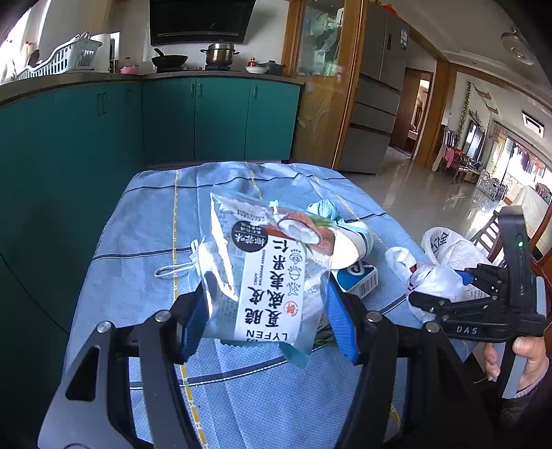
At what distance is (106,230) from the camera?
253 millimetres

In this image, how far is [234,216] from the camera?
0.341 ft

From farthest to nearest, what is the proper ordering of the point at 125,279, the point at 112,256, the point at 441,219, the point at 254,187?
the point at 441,219
the point at 254,187
the point at 112,256
the point at 125,279

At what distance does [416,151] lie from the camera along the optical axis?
3.35 meters

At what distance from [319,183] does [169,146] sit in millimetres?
1438

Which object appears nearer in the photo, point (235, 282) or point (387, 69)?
point (235, 282)

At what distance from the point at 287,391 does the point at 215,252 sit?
0.444 feet

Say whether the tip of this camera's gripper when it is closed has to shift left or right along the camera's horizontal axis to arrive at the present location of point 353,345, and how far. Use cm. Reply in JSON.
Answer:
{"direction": "right", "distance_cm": 3.2}

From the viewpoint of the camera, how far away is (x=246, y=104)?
1464 mm

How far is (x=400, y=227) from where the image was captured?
1.148ft

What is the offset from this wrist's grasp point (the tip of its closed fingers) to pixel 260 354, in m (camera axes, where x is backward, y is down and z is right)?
(-0.028, 0.080, -0.006)

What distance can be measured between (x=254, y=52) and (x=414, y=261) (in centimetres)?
219.8

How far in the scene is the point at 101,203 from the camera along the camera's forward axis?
2.355ft

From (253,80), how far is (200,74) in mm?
403

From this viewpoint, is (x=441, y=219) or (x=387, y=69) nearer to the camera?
(x=387, y=69)

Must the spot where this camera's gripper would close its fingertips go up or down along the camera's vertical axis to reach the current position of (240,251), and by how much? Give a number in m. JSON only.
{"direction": "up", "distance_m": 0.021}

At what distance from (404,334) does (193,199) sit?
34.7 cm

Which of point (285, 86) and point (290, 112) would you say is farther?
point (290, 112)

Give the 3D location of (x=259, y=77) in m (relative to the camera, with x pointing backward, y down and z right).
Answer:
(-1.354, -1.111, -0.058)

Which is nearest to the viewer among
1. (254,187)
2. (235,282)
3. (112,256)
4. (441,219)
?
(235,282)

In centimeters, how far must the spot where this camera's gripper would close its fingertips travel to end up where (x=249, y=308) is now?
4.4

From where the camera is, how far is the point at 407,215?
148.3cm

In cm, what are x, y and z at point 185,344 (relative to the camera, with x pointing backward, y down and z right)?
(-6.3, 4.4, -2.9)

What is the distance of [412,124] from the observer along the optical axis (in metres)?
3.85

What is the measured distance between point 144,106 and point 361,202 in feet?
5.20

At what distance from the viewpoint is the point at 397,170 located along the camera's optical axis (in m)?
2.51

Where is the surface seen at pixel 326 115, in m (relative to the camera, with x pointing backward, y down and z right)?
(-1.291, -0.731, 0.406)
